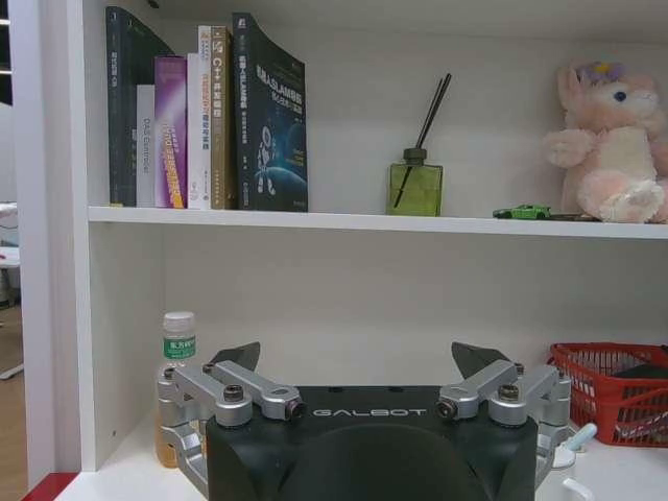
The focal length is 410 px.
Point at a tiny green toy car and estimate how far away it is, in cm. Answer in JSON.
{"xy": [525, 211], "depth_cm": 60.8}
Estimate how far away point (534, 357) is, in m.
0.785
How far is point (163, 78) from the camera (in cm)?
54.7
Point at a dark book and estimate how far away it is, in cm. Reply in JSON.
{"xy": [269, 86], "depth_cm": 60.2}
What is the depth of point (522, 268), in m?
0.766
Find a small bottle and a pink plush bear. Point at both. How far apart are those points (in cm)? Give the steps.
Small bottle: at (415, 183), depth ~ 70.6 cm
Pink plush bear: at (609, 148), depth ~ 64.1 cm
Offset across the image ~ 29.6 cm
Depth offset = 70.6 - 64.1 = 6.5 cm
Total distance = sqrt(offset across the image**2 + depth offset**2) = sqrt(29.6**2 + 6.5**2) = 30.3 cm
